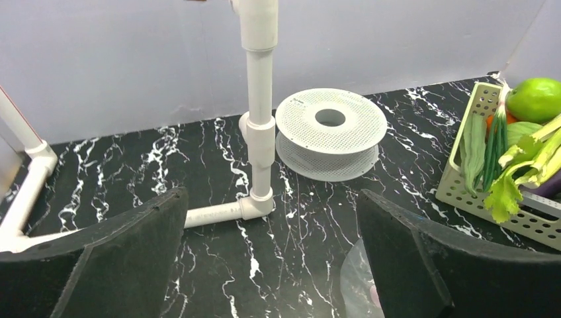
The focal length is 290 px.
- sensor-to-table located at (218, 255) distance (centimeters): 39.9
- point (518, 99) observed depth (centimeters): 48.4
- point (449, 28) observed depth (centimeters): 64.6
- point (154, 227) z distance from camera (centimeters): 11.2
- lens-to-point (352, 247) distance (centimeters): 39.2
